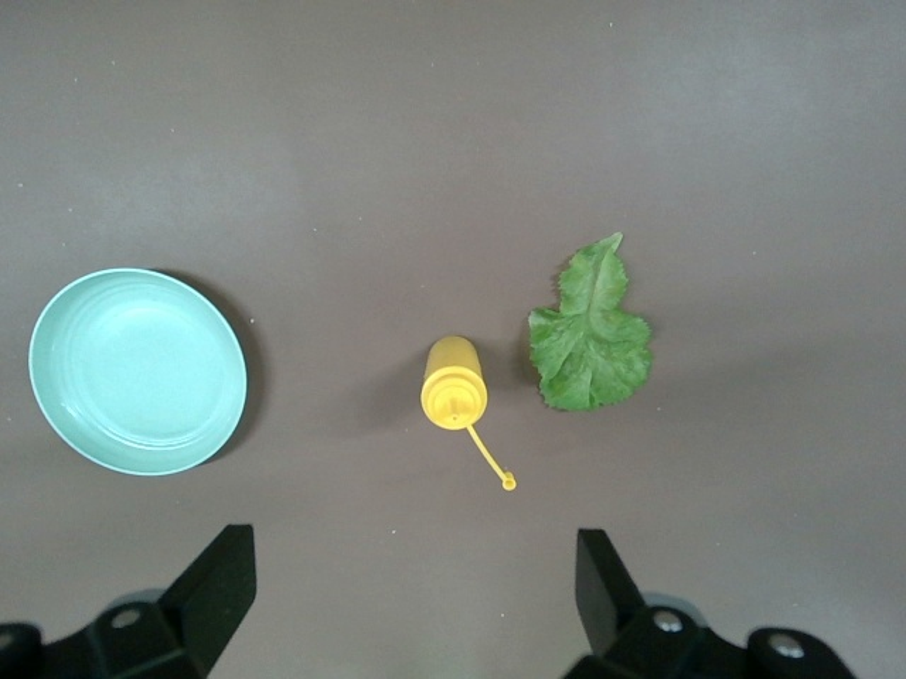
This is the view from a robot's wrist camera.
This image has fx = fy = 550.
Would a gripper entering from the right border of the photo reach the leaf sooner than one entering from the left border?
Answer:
Yes
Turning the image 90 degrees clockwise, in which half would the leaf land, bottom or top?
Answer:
Bottom
